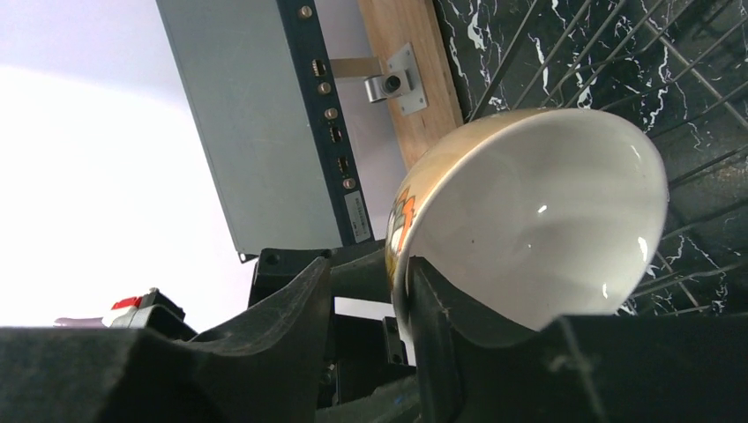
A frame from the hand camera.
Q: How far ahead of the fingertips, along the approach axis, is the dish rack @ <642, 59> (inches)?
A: about 8 inches
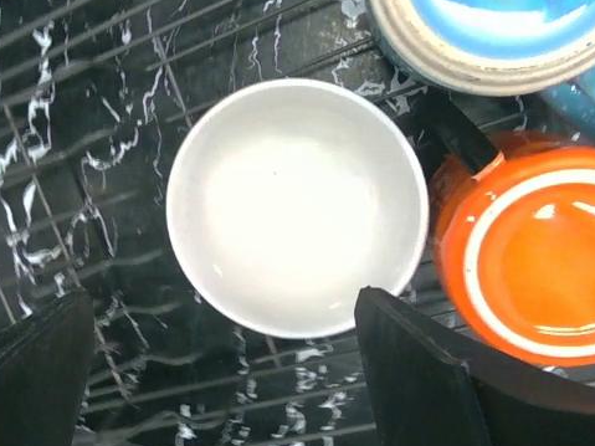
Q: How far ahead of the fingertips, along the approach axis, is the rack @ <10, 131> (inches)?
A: about 8 inches
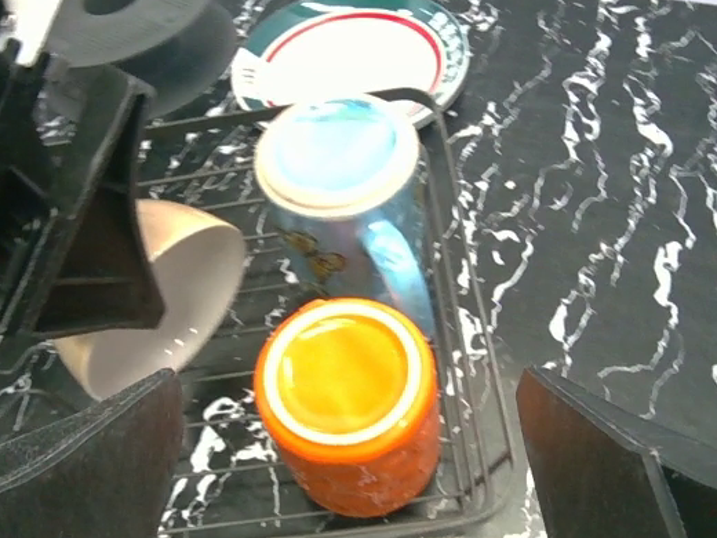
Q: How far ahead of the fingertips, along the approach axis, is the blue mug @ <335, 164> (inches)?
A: about 6 inches
